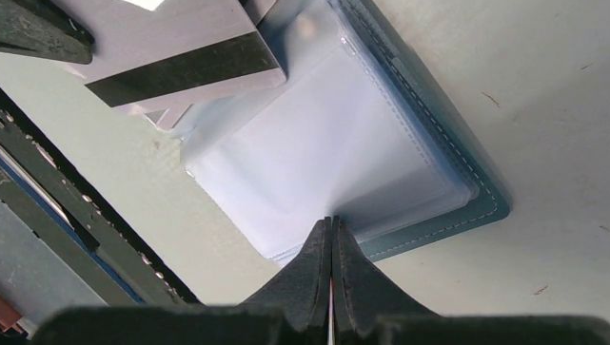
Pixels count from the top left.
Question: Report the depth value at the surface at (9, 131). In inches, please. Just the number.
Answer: 10.6

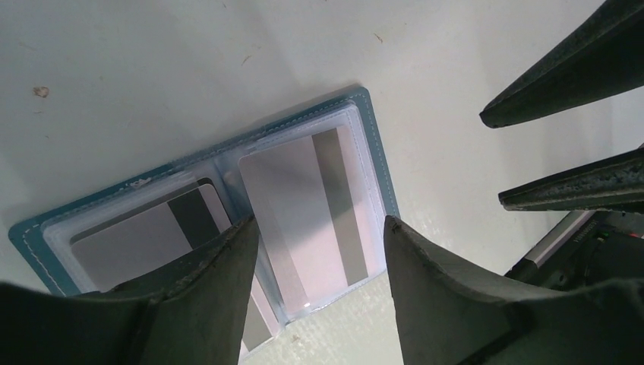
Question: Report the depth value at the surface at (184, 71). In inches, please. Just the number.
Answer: 5.2

